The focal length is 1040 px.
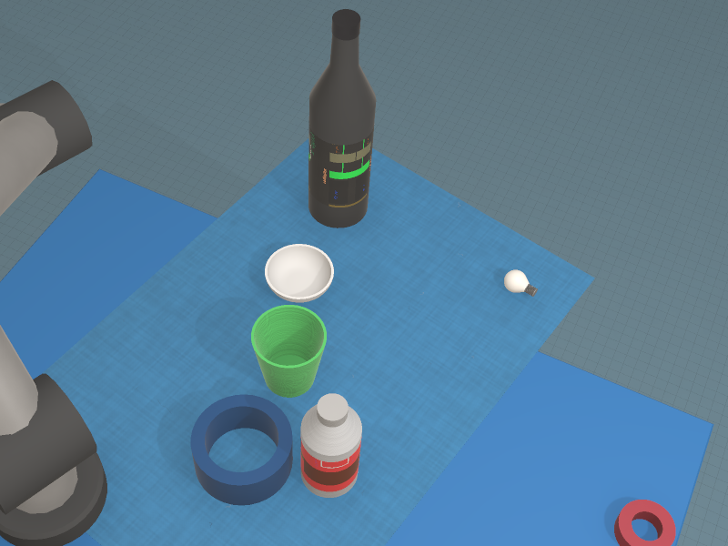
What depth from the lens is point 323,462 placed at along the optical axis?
1.021 meters

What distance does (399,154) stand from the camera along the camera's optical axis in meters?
2.231

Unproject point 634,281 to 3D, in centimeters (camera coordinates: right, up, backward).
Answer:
(53.7, -1.7, -205.5)

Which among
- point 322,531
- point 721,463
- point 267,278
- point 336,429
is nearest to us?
point 336,429

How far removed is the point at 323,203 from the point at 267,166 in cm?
94.1

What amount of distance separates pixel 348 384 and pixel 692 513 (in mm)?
877

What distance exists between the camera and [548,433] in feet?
3.751

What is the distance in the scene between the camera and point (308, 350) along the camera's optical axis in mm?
1164

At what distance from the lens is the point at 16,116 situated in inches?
45.98

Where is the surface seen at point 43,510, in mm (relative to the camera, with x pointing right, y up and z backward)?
(-315, -234, -1018)

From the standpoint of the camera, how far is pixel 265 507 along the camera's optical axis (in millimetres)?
1075

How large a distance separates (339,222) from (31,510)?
1.649 feet

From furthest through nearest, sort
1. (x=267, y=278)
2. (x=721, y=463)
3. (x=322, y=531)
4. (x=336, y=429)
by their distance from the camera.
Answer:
(x=721, y=463)
(x=267, y=278)
(x=322, y=531)
(x=336, y=429)

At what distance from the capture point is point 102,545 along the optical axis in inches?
41.01

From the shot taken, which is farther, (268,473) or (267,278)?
(267,278)

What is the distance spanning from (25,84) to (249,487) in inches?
60.95

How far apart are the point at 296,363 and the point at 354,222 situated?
8.65 inches

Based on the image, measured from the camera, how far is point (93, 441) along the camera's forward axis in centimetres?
97.3

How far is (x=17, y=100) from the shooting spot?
120.6 cm

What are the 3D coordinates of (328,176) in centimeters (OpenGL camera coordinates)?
(-4.3, 11.5, -122.9)

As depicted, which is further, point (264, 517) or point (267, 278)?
point (267, 278)

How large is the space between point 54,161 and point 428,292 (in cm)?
47.0
